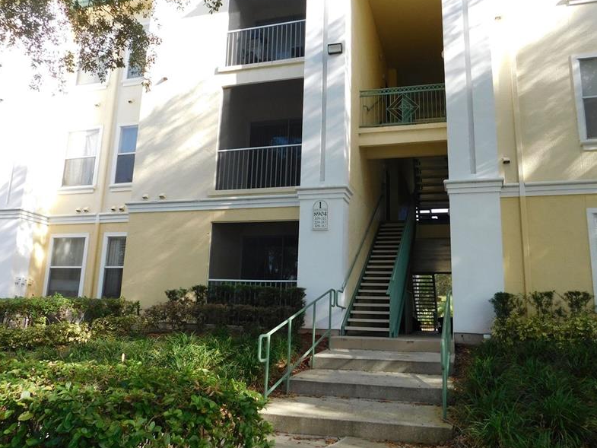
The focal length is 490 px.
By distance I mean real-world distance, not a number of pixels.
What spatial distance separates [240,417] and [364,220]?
9.65 metres

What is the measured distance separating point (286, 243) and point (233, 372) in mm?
7115

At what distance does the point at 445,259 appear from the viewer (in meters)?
14.4

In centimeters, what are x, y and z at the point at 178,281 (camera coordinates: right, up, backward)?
(-292, -138, -1189)

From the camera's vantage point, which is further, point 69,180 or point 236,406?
point 69,180

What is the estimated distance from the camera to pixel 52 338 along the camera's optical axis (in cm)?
988

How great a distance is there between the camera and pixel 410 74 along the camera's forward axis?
59.1ft

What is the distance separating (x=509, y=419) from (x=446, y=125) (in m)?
7.28

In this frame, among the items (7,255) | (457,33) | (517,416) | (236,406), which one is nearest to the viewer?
(236,406)

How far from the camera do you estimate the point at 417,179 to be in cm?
1610

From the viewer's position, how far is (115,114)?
1491cm

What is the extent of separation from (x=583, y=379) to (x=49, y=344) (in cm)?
920

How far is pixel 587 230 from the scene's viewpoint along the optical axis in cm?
964

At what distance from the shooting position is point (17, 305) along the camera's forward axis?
1088 cm

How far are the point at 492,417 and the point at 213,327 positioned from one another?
637 centimetres

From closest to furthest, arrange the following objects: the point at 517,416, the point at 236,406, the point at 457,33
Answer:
the point at 236,406 < the point at 517,416 < the point at 457,33

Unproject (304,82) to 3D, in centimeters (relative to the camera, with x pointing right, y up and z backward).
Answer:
(14, 338, -1148)

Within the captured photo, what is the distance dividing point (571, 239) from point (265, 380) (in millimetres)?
6965

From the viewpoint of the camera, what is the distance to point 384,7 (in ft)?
46.5

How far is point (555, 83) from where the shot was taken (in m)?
10.4

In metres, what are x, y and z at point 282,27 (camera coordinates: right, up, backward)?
(-0.46, 5.66, -13.83)

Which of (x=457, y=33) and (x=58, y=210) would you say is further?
(x=58, y=210)
